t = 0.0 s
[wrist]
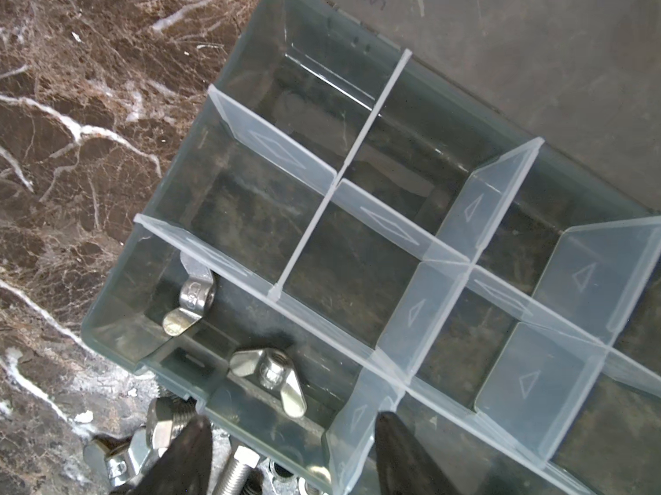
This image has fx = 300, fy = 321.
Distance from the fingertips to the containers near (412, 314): 100 mm.
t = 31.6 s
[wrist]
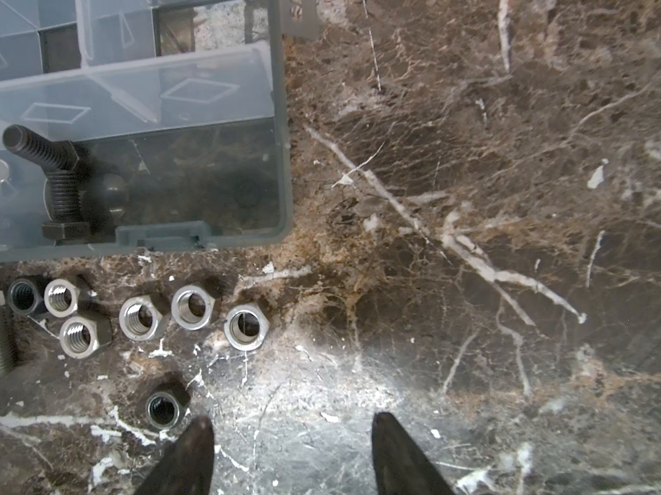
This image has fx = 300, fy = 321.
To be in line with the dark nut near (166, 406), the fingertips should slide 73 mm to the left.
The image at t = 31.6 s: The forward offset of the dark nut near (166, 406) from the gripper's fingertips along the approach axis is 59 mm.
